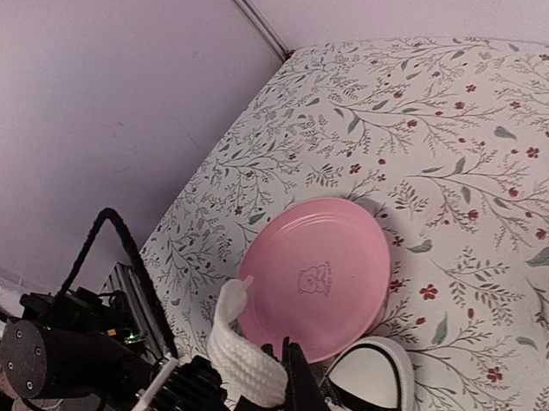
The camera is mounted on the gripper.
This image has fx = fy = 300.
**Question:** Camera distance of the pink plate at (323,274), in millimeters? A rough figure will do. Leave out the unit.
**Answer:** 329

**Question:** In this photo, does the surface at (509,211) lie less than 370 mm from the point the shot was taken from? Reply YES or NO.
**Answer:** YES

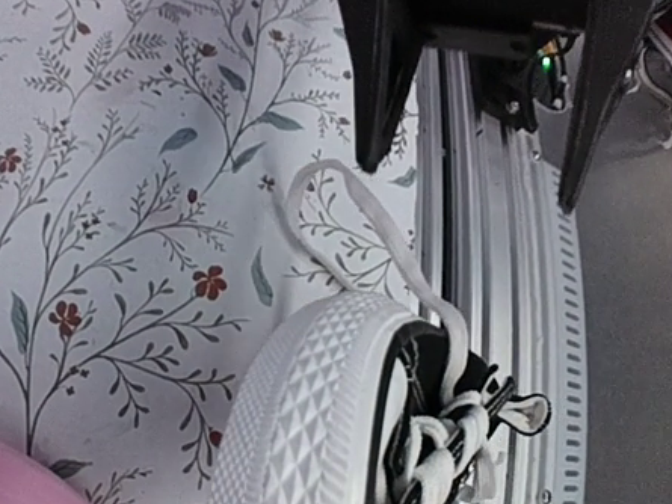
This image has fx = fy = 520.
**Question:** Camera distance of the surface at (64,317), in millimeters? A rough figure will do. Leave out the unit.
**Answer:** 210

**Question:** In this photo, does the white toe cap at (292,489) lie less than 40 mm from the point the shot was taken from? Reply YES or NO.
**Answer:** NO

